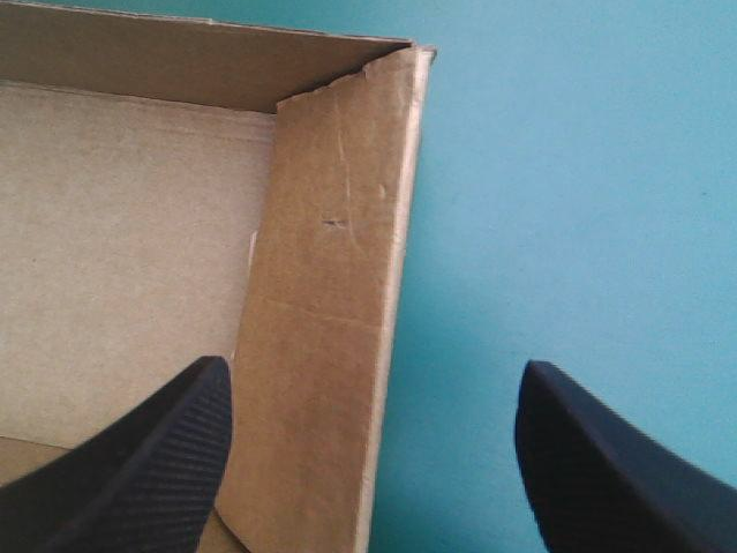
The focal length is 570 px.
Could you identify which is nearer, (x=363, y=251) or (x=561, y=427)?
(x=561, y=427)

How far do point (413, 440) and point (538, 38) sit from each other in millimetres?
206

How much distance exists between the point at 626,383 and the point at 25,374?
290 millimetres

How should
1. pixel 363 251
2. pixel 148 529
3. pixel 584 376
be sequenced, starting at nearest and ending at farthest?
pixel 148 529
pixel 363 251
pixel 584 376

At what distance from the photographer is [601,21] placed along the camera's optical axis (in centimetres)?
27.9

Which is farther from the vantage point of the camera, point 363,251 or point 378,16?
point 378,16

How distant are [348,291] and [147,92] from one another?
0.552 feet

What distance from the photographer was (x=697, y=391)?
26.4 cm

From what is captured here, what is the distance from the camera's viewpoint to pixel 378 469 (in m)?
0.275

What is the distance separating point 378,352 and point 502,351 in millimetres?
116

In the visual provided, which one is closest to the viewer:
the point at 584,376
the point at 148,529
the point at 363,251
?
the point at 148,529

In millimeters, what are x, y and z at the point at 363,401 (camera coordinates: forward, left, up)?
(177, 1, -38)

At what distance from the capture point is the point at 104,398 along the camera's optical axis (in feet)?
0.936

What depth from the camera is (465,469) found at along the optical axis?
0.272m

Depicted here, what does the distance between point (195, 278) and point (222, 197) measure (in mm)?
43

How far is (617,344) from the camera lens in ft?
0.881

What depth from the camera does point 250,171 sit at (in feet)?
0.939

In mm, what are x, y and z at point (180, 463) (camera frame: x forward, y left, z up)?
(95, 31, -30)

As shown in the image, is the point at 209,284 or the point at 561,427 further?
the point at 209,284

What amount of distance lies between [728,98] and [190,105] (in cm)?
26.3

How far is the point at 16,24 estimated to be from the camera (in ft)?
0.686

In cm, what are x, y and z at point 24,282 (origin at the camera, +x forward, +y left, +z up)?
(29.2, 17.4, -0.3)

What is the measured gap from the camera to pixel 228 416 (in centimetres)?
12.2
